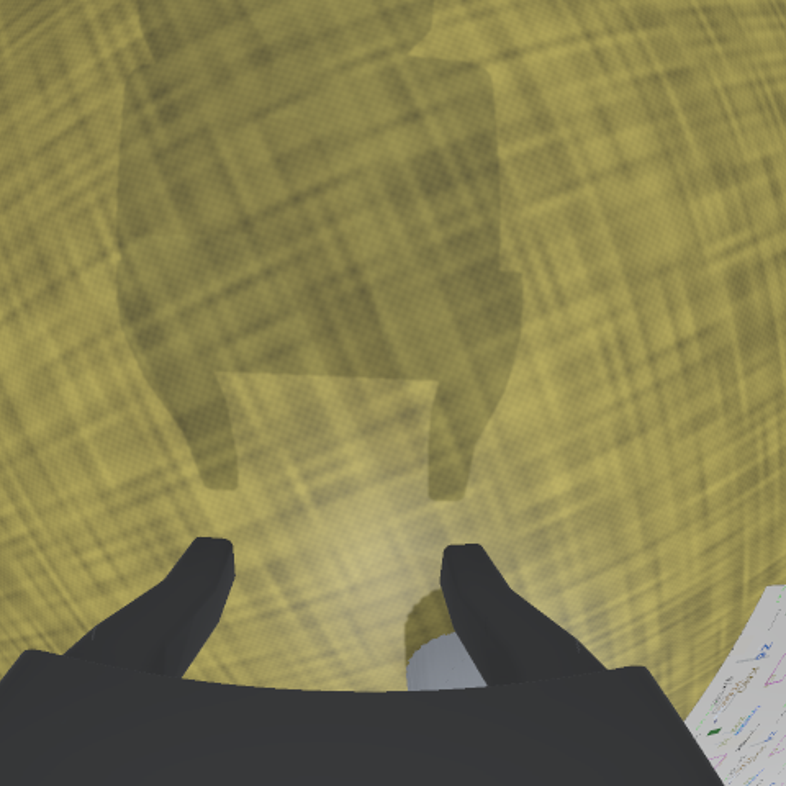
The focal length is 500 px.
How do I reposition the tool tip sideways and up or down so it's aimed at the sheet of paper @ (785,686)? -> That's 229 mm right and 116 mm down.
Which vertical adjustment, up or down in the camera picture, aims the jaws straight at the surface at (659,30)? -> Up, in its own frame.
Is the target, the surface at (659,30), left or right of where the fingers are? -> Right.
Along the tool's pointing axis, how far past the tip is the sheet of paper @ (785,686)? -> 16 mm ahead.
